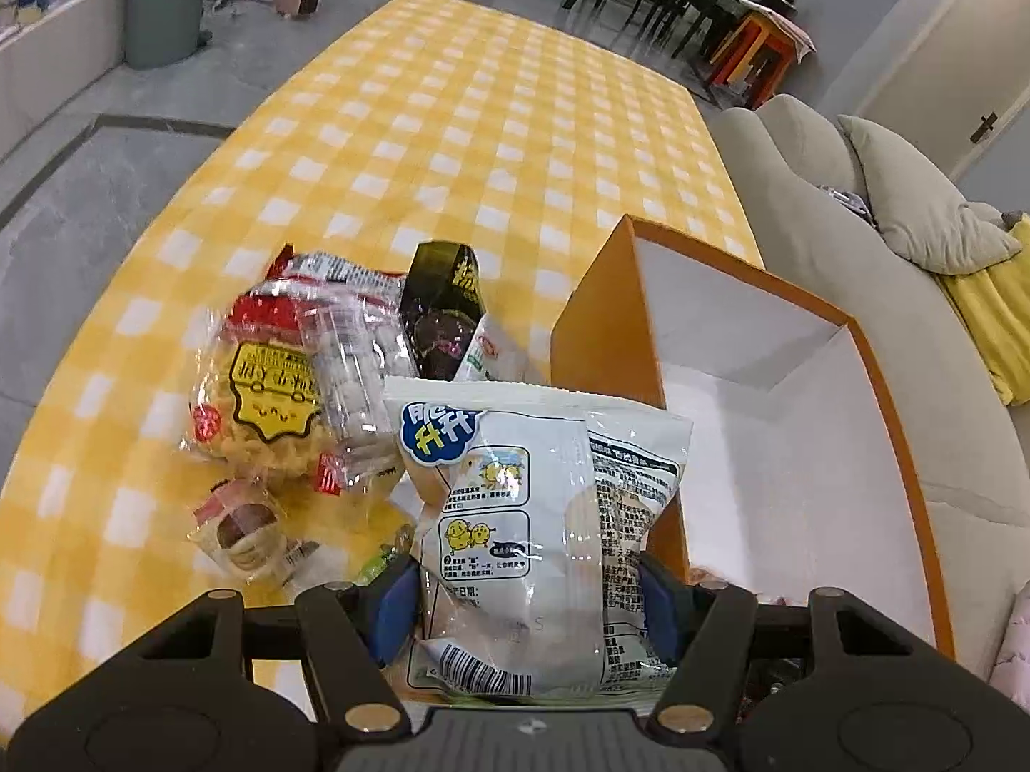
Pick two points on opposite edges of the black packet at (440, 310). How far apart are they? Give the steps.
True span ≈ 5.0 cm
Edges: (400, 304), (482, 317)
Span in pixels = √((482 − 400)² + (317 − 304)²) = 83 px
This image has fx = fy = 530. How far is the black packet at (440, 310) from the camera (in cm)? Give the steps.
Distance = focal length × true span ÷ span in pixels = 530 × 5.0 ÷ 83 = 31.9 cm
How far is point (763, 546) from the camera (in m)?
0.350
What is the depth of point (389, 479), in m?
0.267
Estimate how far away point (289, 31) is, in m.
1.233
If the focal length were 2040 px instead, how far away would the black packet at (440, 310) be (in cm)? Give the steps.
Distance = focal length × true span ÷ span in pixels = 2040 × 5.0 ÷ 83 = 122.9 cm
